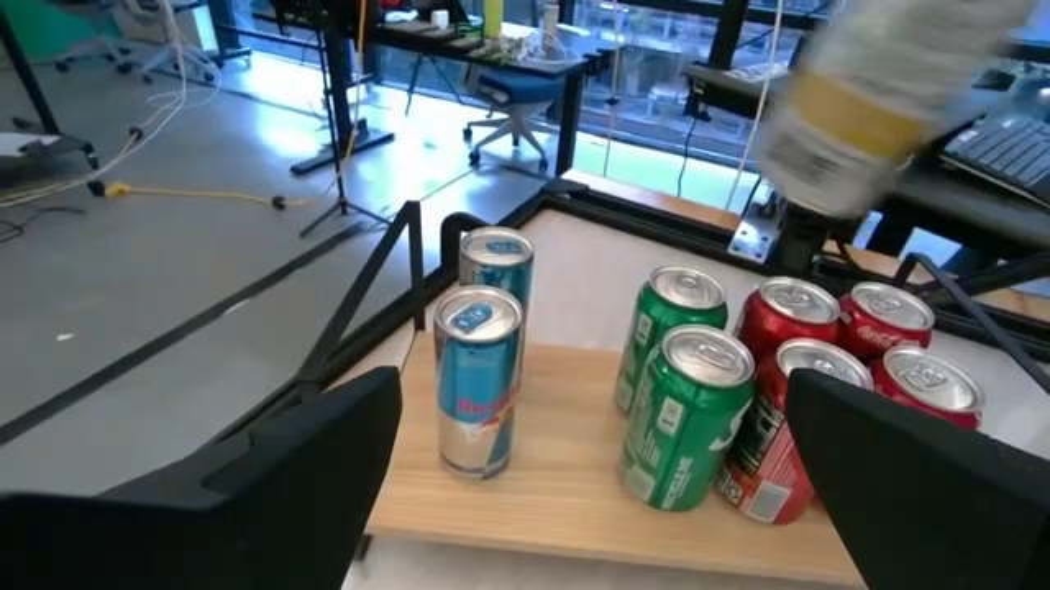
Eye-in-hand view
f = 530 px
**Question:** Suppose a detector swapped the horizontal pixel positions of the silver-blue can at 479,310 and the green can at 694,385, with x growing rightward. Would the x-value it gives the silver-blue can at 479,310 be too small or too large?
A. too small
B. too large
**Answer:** B

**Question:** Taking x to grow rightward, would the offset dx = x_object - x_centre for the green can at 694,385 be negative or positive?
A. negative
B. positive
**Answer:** B

